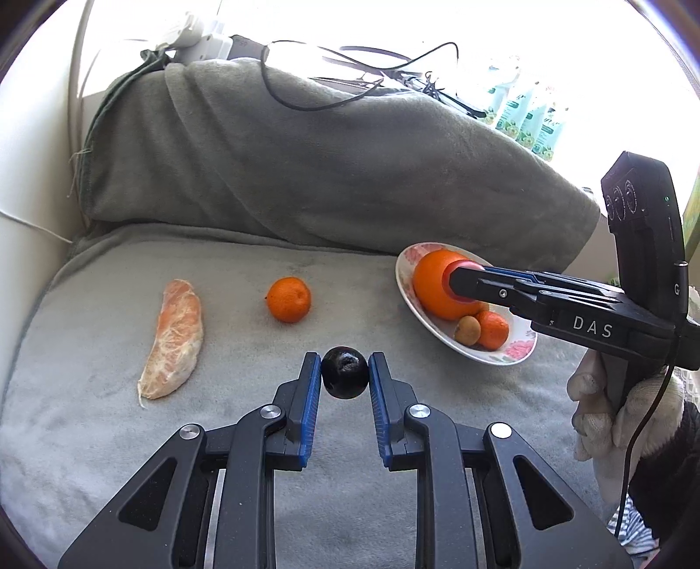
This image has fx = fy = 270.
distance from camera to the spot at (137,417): 12.5 centimeters.
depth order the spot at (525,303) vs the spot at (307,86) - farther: The spot at (307,86).
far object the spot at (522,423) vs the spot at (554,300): The spot at (522,423).
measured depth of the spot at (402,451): 6.3 centimeters.
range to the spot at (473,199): 29.5 centimeters.
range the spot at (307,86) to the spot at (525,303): 21.7 centimeters.
